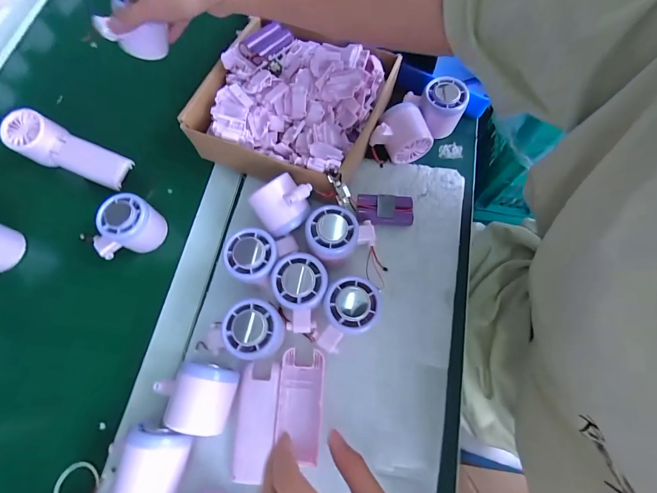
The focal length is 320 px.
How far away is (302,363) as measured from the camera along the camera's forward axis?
1.091 ft

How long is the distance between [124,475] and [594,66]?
1.511ft

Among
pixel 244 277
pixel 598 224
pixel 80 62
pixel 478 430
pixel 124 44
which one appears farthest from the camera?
pixel 80 62

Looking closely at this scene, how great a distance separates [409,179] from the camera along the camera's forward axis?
0.41 metres

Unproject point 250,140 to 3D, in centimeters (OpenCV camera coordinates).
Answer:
(-8.9, -12.0, 36.5)

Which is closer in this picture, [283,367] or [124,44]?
[283,367]

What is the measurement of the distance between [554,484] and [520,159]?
1.584 ft

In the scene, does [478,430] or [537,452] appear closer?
[537,452]

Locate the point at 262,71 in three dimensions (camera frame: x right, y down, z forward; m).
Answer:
(-0.079, -0.207, 0.379)

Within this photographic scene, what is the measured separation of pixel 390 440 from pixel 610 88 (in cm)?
33.4

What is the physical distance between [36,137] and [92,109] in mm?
315

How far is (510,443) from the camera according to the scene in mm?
438

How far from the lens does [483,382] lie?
0.43 metres

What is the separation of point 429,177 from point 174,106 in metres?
0.59

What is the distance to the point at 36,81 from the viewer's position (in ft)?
1.96

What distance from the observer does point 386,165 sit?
0.41 meters

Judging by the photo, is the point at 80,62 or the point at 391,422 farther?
the point at 80,62

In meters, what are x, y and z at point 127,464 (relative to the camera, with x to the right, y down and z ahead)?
(-0.170, 0.184, 0.272)

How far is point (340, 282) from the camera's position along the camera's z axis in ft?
1.03

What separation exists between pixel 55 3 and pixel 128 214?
57.8cm

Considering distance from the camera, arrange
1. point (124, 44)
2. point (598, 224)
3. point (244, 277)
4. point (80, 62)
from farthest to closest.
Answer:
point (80, 62)
point (124, 44)
point (244, 277)
point (598, 224)

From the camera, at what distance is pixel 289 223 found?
1.130 ft

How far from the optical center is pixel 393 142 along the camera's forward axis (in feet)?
1.28
